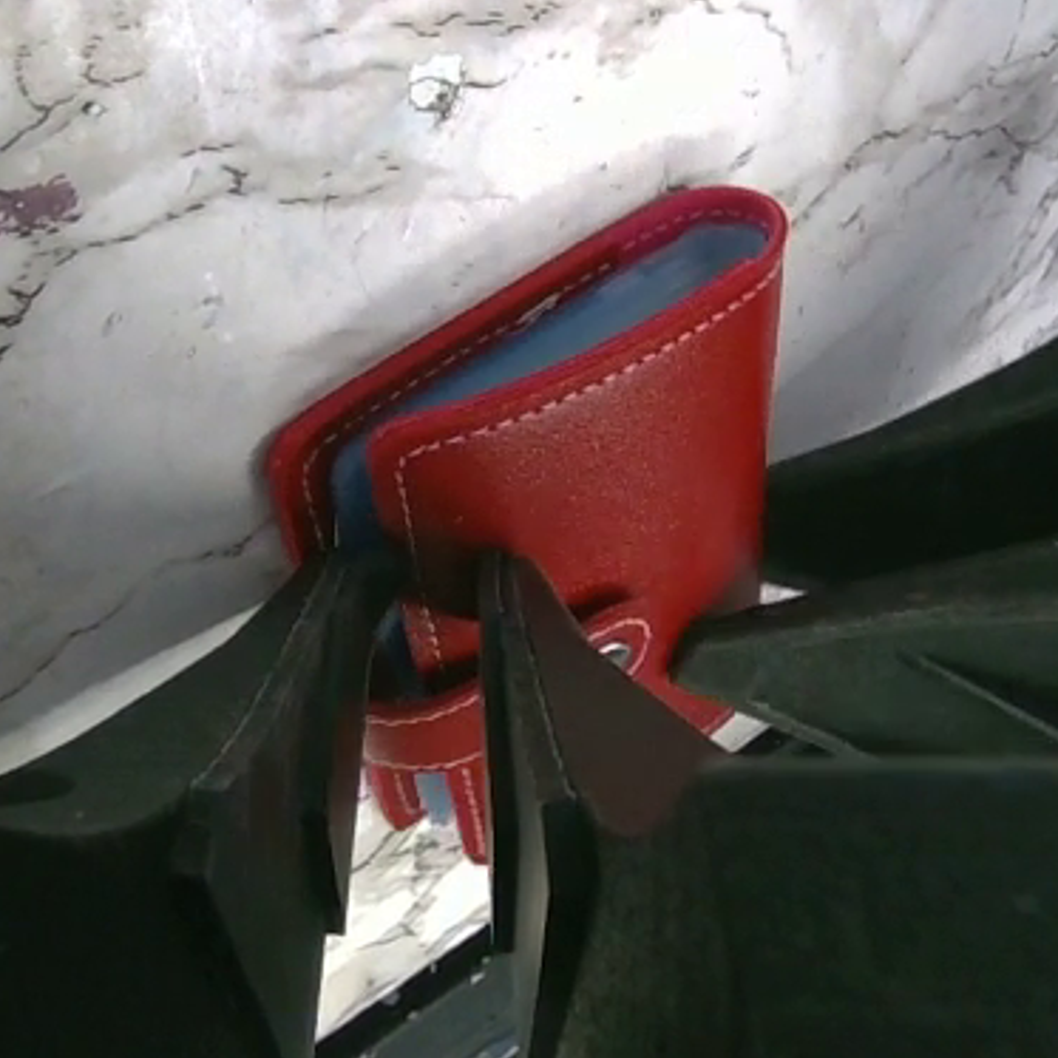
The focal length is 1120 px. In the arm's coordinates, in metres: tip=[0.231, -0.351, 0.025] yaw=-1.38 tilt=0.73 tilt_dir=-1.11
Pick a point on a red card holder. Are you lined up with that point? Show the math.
Red card holder: pixel (611, 466)
Where the gripper would land, going straight down: (421, 577)
Gap right in the image: about 0.025 m
Gap up in the image: about 0.012 m
Image right, in the arm's axes = (cos(yaw), sin(yaw)) = (cos(-1.38), sin(-1.38)) = (0.190, -0.982)
Image up, in the arm's axes = (-sin(yaw), cos(yaw)) = (0.982, 0.190)
Move = gap right * image right + gap up * image up = 0.025 * (0.190, -0.982) + 0.012 * (0.982, 0.190) = (0.017, -0.022) m
Target = tip + move = (0.231, -0.351) + (0.017, -0.022) = (0.248, -0.373) m
Distance to move = sqrt(0.017^2 + (-0.022)^2) = 0.028 m
Lined up (within 0.02 m)? 0.028 >= 0.02, so no
